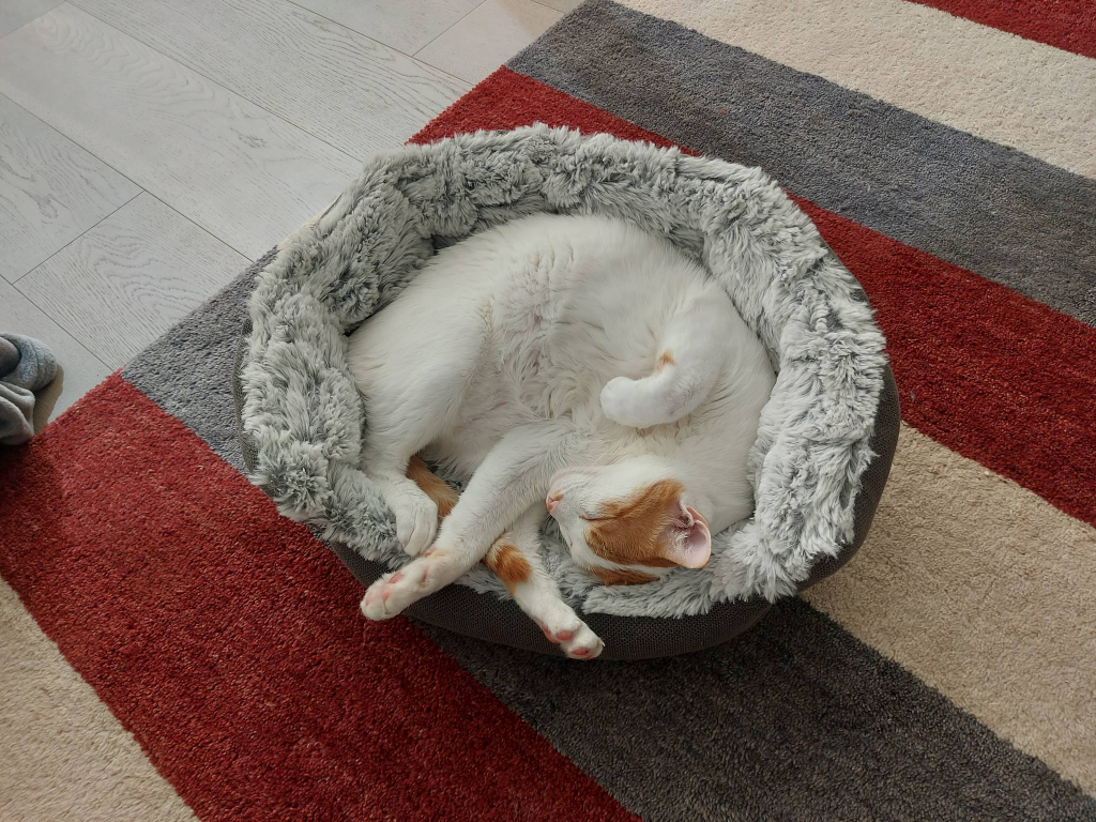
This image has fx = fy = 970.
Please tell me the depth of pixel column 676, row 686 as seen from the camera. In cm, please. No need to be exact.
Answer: 73 centimeters.
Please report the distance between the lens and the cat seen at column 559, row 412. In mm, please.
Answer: 770 millimeters.
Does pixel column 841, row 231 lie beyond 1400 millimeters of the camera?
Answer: No.
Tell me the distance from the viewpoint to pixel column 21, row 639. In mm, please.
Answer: 787 millimeters.
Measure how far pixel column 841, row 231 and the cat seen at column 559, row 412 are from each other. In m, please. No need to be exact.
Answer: 0.35 meters.
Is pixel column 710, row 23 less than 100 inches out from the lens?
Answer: Yes.
